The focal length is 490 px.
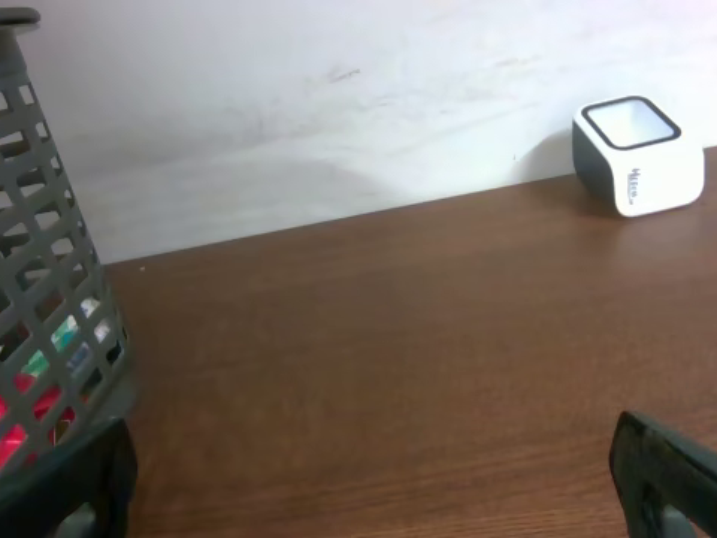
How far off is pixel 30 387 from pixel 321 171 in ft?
1.33

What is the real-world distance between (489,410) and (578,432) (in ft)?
0.18

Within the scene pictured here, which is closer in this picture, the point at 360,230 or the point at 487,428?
the point at 487,428

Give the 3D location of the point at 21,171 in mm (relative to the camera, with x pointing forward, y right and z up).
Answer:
(300, -205, 60)

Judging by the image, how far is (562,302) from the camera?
0.39m

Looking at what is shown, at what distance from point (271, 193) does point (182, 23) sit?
0.701 feet

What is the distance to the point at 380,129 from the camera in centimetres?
58.7

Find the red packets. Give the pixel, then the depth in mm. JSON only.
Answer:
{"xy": [6, 444], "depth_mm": 279}

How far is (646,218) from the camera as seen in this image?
0.47 meters

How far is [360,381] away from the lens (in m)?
0.36

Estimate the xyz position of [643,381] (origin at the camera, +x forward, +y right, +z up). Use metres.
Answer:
(0.304, 0.184, -0.073)

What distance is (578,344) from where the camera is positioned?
0.35 meters

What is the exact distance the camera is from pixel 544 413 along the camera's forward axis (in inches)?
11.89

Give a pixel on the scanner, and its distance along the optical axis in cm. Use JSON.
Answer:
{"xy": [640, 154], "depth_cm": 45.2}

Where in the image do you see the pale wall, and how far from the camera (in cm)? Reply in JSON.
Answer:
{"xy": [344, 121], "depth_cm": 58.5}

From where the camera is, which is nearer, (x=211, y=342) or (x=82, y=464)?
(x=82, y=464)

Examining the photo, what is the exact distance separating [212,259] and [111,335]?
250mm

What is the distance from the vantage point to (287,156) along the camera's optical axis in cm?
60.9

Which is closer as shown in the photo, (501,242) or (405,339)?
(405,339)

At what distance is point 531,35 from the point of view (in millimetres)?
528
